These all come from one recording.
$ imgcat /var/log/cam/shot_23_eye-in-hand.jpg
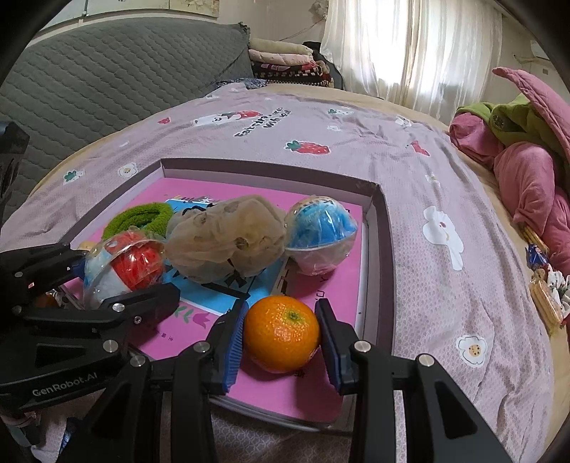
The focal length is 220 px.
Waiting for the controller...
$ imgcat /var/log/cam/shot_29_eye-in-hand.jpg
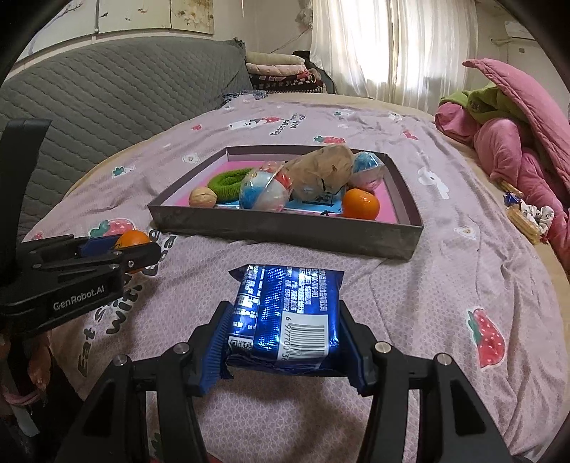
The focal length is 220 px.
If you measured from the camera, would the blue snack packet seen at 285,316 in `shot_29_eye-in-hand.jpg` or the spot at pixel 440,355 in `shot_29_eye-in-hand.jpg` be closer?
the spot at pixel 440,355 in `shot_29_eye-in-hand.jpg`

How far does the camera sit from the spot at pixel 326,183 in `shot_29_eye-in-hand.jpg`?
24.3 centimeters

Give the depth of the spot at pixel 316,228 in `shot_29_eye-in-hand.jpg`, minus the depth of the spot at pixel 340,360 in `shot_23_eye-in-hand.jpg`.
11.9 centimeters

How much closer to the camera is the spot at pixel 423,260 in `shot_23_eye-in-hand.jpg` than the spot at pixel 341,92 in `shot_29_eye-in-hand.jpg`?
188.0 centimeters

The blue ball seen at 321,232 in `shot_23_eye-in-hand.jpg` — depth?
11.9 centimeters

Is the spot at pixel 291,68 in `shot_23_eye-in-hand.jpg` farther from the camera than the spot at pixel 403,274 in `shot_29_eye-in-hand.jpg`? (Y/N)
Y

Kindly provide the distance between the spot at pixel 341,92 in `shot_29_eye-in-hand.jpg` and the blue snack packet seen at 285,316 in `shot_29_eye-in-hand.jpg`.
283.3 centimeters

